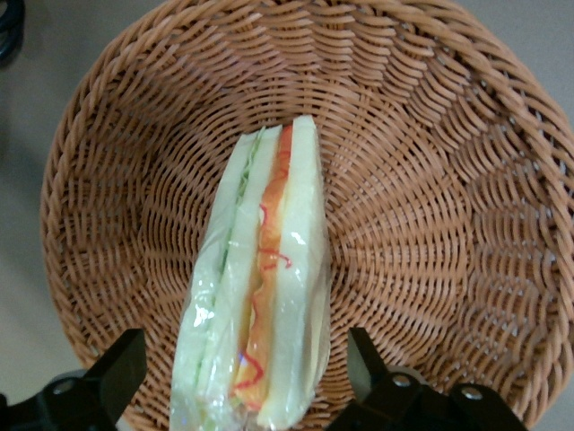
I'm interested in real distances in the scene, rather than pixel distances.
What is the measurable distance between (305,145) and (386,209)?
63 millimetres

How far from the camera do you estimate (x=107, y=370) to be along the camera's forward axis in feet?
0.377

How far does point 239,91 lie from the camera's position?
0.682 ft

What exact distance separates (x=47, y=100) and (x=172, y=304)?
0.175 m

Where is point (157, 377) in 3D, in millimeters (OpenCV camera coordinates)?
(-91, 108, 237)

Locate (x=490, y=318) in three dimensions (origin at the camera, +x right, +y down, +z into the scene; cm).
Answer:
(11.0, 5.4, 19.0)

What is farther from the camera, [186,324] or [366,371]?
[186,324]

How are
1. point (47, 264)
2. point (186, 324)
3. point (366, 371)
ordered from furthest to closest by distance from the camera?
point (47, 264) → point (186, 324) → point (366, 371)

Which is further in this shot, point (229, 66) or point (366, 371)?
point (229, 66)

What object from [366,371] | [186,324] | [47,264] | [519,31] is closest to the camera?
[366,371]

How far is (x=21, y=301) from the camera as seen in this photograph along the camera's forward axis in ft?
0.965

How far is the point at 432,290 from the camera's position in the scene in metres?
0.206

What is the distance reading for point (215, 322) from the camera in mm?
134

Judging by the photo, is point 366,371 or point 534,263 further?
point 534,263

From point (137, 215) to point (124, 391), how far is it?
140mm

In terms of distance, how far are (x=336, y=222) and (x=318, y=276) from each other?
63mm

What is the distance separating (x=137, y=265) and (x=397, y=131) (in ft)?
0.635

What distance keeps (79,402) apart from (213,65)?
17.0 cm

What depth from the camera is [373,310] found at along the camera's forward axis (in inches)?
8.44

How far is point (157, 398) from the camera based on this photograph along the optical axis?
0.233 meters

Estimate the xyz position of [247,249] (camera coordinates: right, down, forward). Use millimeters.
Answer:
(-18, 12, 149)

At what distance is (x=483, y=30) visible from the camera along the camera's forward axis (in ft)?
0.470

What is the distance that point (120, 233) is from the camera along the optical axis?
23.5 centimetres
